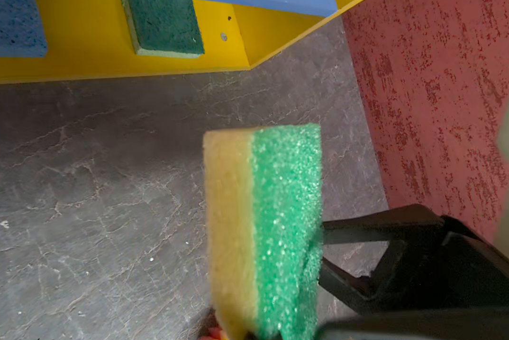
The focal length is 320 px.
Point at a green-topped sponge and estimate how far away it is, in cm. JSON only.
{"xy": [163, 23], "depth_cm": 30.9}
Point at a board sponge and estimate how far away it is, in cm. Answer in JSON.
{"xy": [273, 247], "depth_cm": 9.3}
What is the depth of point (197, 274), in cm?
32.3
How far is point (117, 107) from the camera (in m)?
0.296
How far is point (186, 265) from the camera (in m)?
0.317
